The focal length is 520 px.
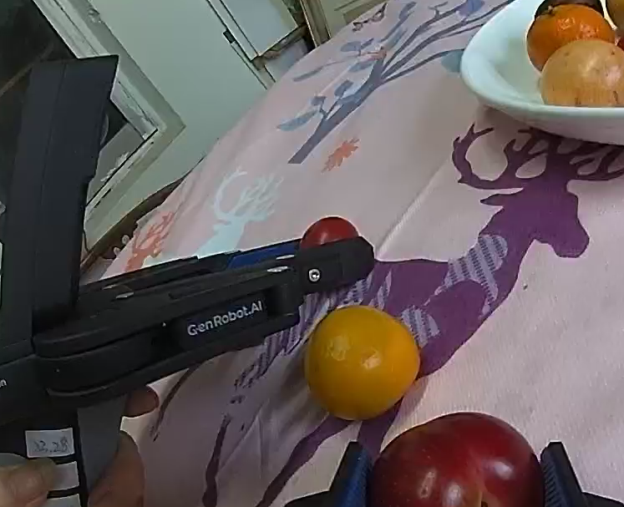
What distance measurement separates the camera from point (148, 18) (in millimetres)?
1308

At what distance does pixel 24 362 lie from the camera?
130 millimetres

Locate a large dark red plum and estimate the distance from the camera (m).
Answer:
[457, 491], 0.093 m

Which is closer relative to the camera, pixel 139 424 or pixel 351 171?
pixel 139 424

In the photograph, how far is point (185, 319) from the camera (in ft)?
0.476

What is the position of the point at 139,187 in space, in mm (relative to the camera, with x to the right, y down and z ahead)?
(-480, -187, 1351)

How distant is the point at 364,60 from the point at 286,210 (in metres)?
0.246

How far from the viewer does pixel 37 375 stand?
0.432 feet

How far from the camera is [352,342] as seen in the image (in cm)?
15.4

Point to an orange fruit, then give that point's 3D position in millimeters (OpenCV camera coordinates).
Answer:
[359,361], at (14, 32, 152)

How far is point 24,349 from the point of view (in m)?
0.132

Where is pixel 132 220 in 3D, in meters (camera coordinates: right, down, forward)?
(-0.430, -0.086, 1.169)

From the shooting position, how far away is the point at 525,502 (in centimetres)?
9.4

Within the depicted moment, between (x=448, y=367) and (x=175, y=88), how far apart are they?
139.4 centimetres

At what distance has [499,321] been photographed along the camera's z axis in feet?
0.532

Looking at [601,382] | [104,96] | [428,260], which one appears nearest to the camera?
[601,382]

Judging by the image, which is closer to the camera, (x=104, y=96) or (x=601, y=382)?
(x=601, y=382)

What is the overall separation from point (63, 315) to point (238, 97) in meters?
1.440

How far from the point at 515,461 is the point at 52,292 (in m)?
0.133
